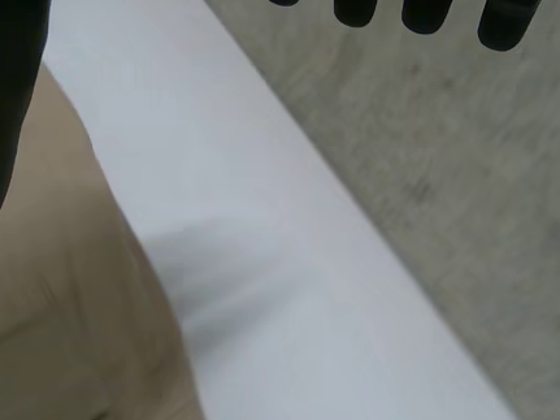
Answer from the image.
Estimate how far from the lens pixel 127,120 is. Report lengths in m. ~0.424 m
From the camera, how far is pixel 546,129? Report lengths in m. ~0.521 m
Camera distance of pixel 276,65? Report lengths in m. ~0.659 m
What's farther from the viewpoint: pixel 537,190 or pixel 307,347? Pixel 537,190
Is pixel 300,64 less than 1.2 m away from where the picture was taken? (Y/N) Y
